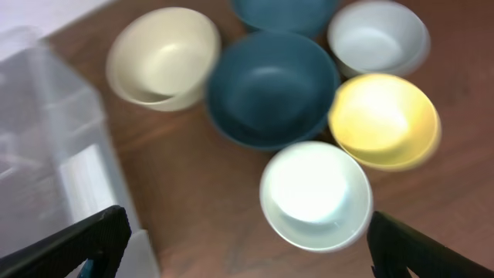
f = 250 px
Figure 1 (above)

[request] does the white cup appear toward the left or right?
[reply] right
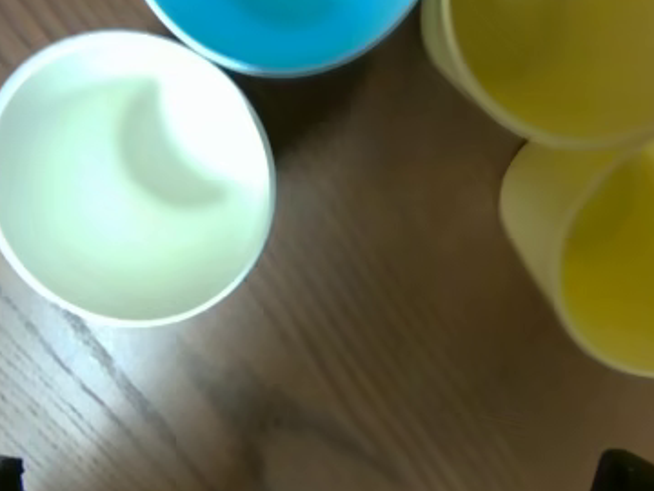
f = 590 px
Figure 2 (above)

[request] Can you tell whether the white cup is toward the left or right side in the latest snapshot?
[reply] left
